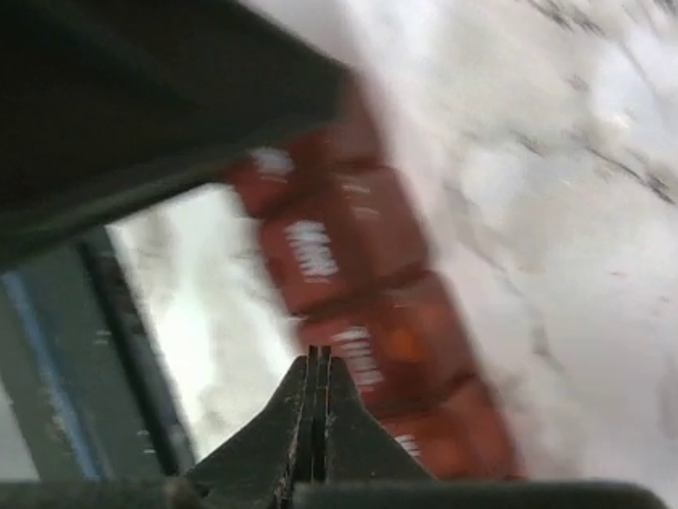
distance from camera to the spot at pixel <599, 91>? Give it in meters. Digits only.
0.122
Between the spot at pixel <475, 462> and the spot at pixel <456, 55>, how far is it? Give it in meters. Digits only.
0.090
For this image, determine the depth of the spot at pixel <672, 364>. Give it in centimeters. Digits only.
12.6
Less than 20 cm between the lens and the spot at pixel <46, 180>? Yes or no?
yes
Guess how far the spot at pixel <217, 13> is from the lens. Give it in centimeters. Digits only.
12.0
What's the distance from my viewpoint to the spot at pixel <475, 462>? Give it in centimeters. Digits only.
14.0
